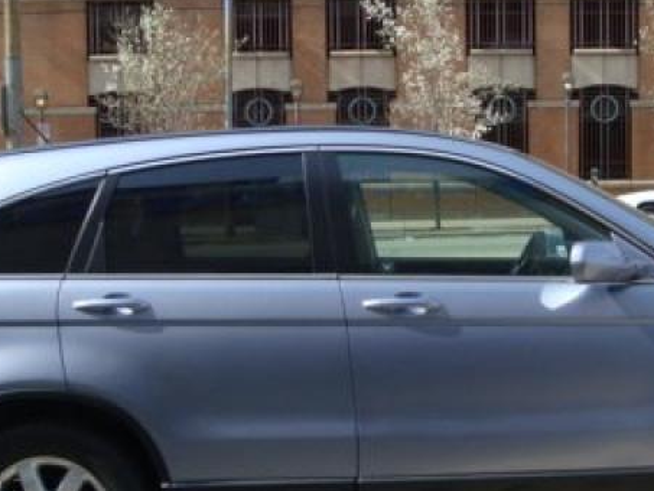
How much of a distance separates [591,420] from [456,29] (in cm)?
4457

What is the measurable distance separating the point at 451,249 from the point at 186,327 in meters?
1.05

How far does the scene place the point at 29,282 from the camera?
211 inches

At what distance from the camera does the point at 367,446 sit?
5281 mm

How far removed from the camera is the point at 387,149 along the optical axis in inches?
218

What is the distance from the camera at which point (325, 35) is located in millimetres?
50036

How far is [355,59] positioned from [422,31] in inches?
131

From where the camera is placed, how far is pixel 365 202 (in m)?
5.51

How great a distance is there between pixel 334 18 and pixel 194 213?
45.3 m

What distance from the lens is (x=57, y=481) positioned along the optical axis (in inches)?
213

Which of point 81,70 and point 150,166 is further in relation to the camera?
point 81,70

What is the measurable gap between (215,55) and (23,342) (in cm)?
4458

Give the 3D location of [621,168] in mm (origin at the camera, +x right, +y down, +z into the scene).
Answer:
(10334, -2710, 49665)

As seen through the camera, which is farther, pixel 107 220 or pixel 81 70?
pixel 81 70

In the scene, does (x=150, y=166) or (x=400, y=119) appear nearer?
(x=150, y=166)

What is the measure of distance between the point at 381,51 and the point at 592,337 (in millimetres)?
44977

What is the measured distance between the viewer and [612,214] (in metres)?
5.47

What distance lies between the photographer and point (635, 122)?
49.3 meters

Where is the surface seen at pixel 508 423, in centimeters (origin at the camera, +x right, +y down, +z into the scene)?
(68, 67, 530)

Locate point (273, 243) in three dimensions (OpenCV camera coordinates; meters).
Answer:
(-0.20, -0.01, 5.41)

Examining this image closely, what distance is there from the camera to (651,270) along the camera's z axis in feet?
17.6
